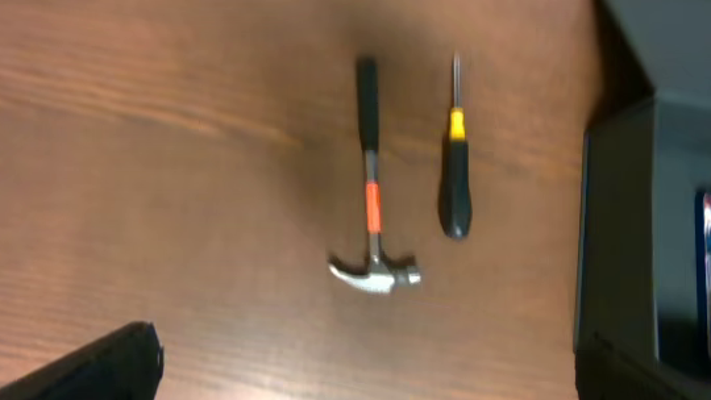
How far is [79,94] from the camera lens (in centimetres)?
33.0

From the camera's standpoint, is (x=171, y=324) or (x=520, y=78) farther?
(x=520, y=78)

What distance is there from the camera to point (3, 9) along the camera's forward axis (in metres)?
0.338

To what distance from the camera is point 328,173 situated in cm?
33.1

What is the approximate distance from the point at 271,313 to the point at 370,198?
0.109 meters

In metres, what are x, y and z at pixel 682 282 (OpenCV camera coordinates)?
(0.261, 0.066, 0.329)

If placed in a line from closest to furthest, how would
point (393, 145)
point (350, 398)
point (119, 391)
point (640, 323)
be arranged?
point (119, 391)
point (640, 323)
point (350, 398)
point (393, 145)

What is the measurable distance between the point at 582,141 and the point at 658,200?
0.079m

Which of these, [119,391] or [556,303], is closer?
[119,391]

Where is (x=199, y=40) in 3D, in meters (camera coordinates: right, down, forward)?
(-0.124, -0.128, 0.344)

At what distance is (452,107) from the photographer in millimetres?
346

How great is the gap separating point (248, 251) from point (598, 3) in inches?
14.61

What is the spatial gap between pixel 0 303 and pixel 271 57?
0.855ft

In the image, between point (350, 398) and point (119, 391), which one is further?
point (350, 398)

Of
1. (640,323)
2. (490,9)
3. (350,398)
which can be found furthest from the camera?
(490,9)

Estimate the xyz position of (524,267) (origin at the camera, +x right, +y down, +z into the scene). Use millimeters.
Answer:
(131, 52, 326)

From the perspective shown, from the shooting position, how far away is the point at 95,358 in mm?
76

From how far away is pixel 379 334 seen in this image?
1.020 ft

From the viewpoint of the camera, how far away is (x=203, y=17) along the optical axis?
34.7 centimetres

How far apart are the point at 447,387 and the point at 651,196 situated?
18.9 centimetres

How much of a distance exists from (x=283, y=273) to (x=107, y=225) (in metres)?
0.132

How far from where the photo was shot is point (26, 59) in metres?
0.333

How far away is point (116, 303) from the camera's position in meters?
0.305
